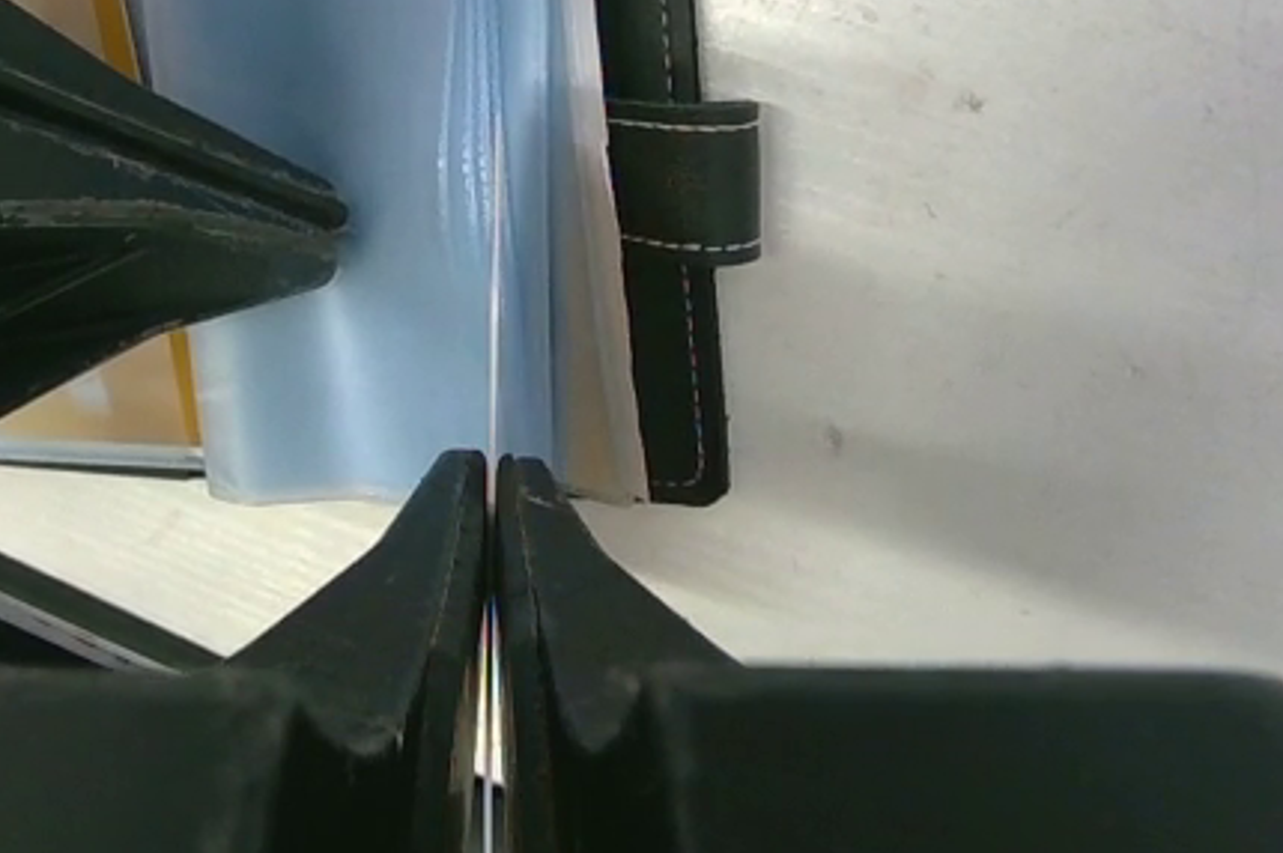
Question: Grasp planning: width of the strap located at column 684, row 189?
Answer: The strap located at column 684, row 189 is roughly 1.9 centimetres across.

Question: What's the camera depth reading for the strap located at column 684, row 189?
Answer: The estimated depth of the strap located at column 684, row 189 from the camera is 15.6 centimetres.

